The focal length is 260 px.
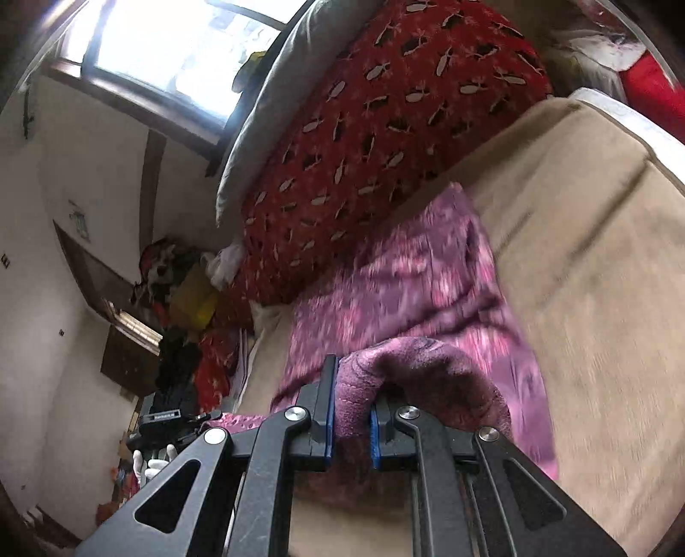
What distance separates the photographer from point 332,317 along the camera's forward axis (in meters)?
0.405

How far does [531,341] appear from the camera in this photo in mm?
159

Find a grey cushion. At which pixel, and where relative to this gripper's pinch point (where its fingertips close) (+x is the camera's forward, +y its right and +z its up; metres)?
[274,94], offset (0.220, -0.127, 0.376)

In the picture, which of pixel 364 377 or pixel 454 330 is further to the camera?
pixel 454 330

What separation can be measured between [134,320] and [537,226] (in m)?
3.505

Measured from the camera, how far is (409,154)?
1.330 ft

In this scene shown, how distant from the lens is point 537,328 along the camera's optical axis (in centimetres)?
15.8

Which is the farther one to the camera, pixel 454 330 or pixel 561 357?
pixel 454 330

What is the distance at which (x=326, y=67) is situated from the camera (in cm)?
31.8

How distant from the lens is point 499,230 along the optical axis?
22.4 cm

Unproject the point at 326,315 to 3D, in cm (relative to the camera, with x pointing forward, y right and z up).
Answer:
(42.8, -3.5, -4.0)

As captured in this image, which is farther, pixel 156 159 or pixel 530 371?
pixel 156 159

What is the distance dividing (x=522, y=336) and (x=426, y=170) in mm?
361

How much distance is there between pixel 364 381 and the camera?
9.0 centimetres

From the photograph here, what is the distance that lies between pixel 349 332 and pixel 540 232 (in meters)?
0.254

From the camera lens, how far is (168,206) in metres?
0.882

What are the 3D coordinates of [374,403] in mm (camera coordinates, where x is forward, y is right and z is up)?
(85, 9, -39)

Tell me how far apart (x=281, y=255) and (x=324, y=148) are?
0.319m

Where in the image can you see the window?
[171,47]
